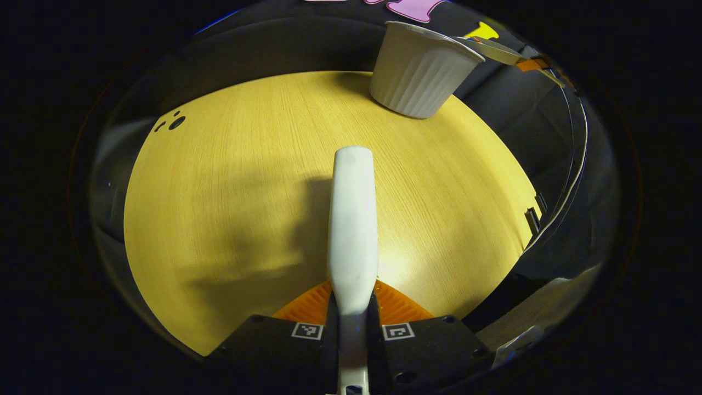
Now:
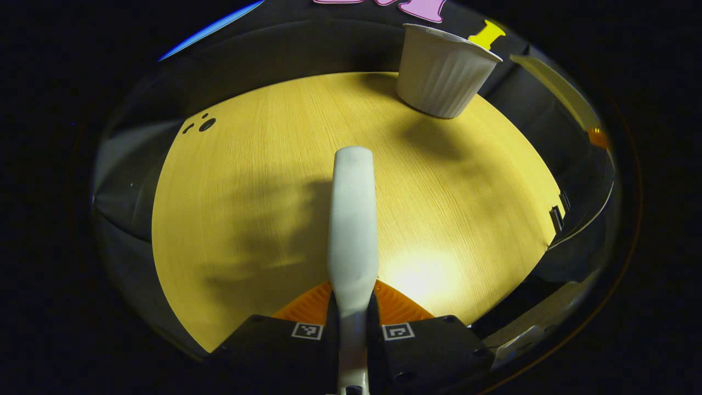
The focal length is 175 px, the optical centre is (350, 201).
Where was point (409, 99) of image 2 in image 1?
[381, 98]
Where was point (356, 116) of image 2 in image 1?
[323, 114]
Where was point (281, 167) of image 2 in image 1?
[242, 168]
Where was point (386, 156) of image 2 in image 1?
hidden
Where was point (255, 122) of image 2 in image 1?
[222, 120]
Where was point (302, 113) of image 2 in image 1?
[269, 111]
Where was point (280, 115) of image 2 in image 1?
[247, 113]
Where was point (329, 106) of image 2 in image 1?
[298, 104]
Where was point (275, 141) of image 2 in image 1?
[238, 141]
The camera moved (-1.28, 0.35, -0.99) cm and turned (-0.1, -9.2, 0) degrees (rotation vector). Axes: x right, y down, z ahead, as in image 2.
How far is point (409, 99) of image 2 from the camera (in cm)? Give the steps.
Match in image 1: (381, 98)
Lens distortion: too large to triangulate
Depth by eye ≈ 27.7 cm
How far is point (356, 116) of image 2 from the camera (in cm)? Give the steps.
Match in image 1: (323, 114)
Lens distortion: too large to triangulate
Depth by eye ≈ 26.7 cm
